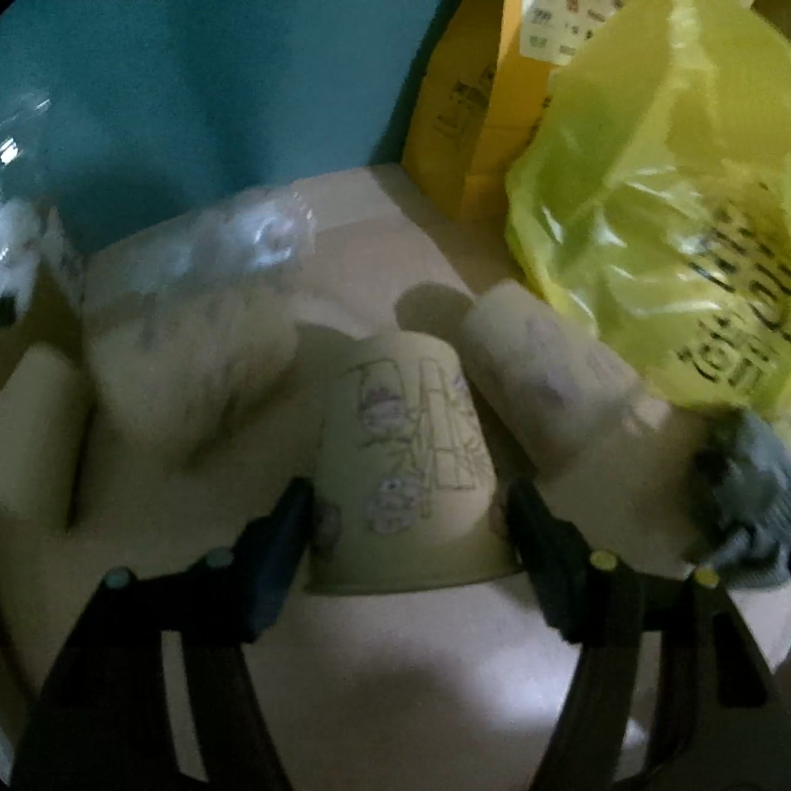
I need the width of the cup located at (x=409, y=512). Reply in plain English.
The physical width of the cup located at (x=409, y=512) comes out to 5.0 centimeters.
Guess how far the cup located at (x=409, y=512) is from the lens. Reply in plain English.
The z-distance from the camera to the cup located at (x=409, y=512) is 8.5 centimeters.
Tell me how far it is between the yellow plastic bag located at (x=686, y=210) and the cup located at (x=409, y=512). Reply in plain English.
From the yellow plastic bag located at (x=686, y=210) to the cup located at (x=409, y=512) it is 18.6 centimeters.
